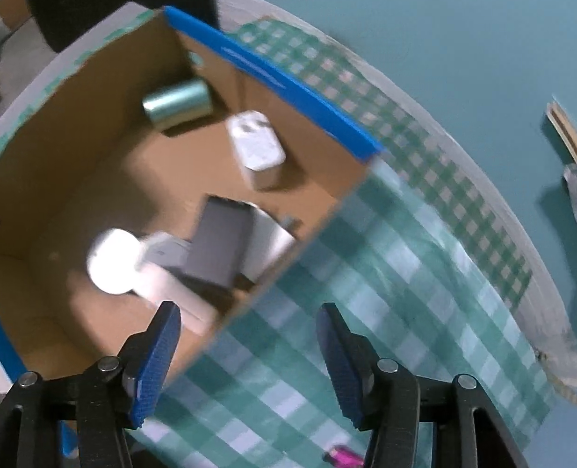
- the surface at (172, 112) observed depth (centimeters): 24.5
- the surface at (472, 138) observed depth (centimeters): 59.1
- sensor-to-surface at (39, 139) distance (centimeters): 17.1
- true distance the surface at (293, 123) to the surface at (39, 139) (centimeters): 22.4
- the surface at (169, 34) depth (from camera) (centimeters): 21.0
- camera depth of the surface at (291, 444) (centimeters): 23.2
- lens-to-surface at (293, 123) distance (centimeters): 21.6
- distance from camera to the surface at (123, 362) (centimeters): 6.9
